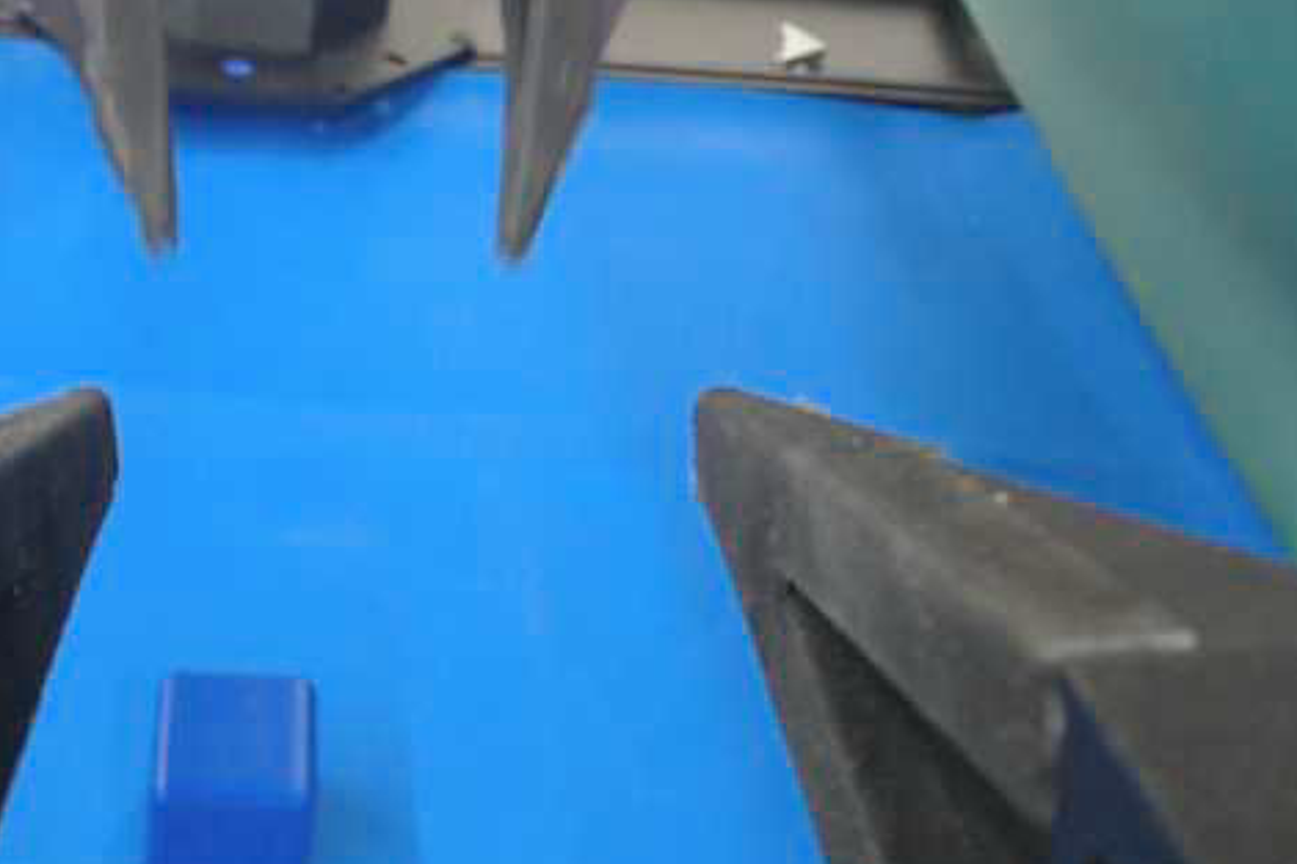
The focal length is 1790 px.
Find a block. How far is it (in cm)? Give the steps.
Pixel: (230, 779)
Edge pixels: (153, 783), (315, 783)
Apparent size = 315 - 153 = 162 px
True size ≈ 3.8 cm
Distance = focal length * true size / apparent size = 1790 * 3.8 / 162 = 42.0 cm
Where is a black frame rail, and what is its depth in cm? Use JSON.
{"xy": [878, 51], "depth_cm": 88.1}
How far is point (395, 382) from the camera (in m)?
0.627
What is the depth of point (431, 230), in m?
0.705
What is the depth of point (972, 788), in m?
0.120
